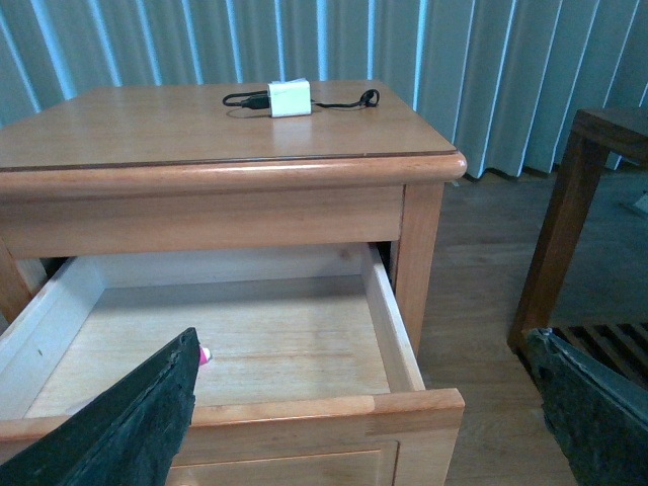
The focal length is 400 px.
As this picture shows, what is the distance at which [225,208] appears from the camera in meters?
0.367

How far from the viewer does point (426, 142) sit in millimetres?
386

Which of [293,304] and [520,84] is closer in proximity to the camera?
[293,304]

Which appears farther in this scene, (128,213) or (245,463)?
(128,213)

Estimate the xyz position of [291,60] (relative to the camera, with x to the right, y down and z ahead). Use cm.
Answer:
(-11.3, -62.7, 133.9)

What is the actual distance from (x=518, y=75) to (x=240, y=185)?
145.5 cm

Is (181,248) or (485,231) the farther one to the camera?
(485,231)

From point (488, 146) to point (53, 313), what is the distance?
1606 mm

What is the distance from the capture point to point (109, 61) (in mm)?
1254

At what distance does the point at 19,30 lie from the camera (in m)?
1.183

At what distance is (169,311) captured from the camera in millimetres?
481

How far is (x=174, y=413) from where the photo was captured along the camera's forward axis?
8.7 cm

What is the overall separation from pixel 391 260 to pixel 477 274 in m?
0.691

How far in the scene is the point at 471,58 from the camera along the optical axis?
4.653ft

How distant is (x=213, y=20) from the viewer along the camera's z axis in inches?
48.85

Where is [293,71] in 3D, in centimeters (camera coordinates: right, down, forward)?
(-10.8, -59.8, 135.8)

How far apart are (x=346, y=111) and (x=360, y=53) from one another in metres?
0.978
